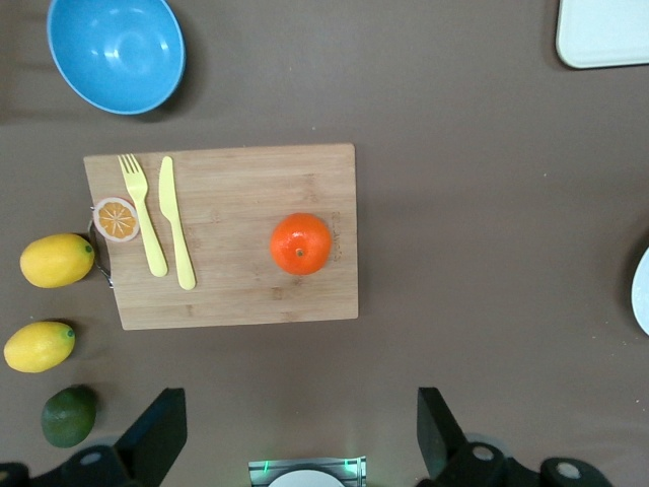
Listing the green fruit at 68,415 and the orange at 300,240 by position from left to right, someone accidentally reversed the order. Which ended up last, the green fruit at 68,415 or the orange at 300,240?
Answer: The green fruit.
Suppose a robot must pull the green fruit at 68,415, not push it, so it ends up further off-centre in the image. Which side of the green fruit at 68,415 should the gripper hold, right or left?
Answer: Left.
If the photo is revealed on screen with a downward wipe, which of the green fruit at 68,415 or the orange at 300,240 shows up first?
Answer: The orange.
